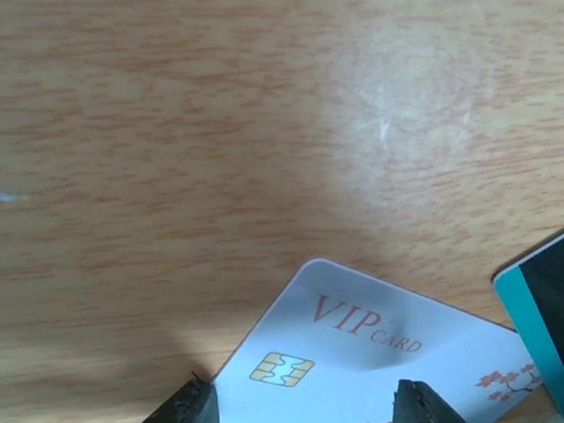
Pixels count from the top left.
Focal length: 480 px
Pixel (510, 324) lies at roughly 104 millimeters from the camera.
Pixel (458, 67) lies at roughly 65 millimeters from the camera.
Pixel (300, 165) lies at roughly 69 millimeters from the camera.
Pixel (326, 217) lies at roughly 75 millimeters from the camera.
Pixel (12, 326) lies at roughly 75 millimeters from the camera.
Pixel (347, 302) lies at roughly 88 millimeters from the camera.
